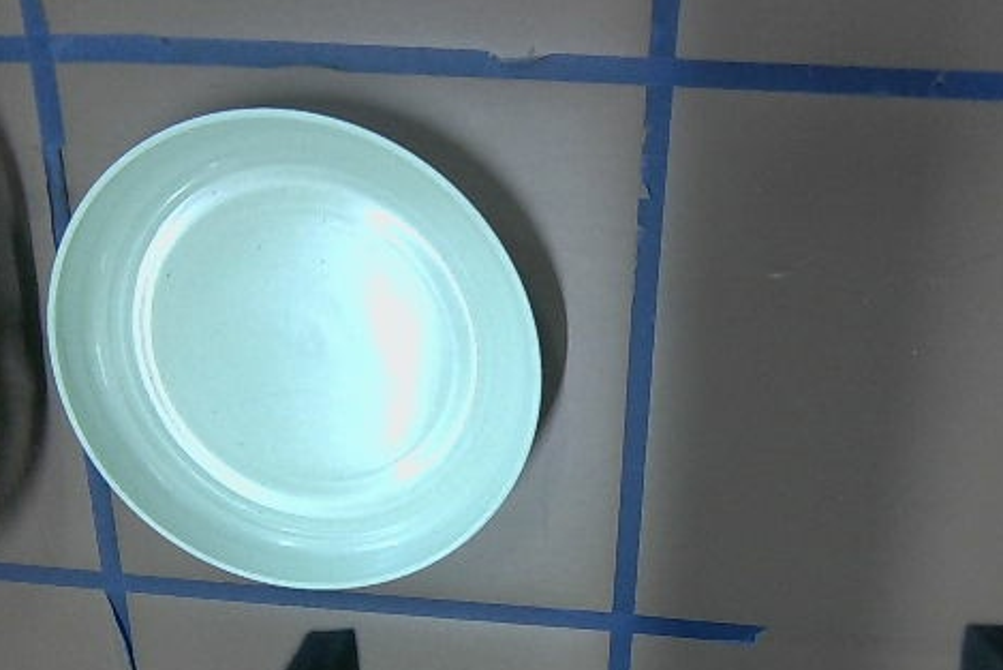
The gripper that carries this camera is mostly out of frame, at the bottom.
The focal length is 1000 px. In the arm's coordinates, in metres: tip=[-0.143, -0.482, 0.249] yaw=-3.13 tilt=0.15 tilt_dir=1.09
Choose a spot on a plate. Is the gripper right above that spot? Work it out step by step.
Plate: pixel (296, 352)
Where the gripper would land: (672, 294)
Offset right in the picture ≈ -0.154 m
Offset up in the picture ≈ -0.023 m
Picture right, in the arm's axes = (cos(yaw), sin(yaw)) = (cos(-3.13), sin(-3.13)) = (-1.000, -0.012)
Picture up, in the arm's axes = (-sin(yaw), cos(yaw)) = (0.012, -1.000)
Move = offset right · picture right + offset up · picture up = -0.154 · (-1.000, -0.012) + (-0.023) · (0.012, -1.000) = (0.154, 0.025) m
Goal = tip + move = (-0.143, -0.482) + (0.154, 0.025) = (0.011, -0.457) m
Length of the move = √(0.154² + 0.025²) = 0.156 m
Lined up (within 0.02 m)? 0.156 ≥ 0.02, so no
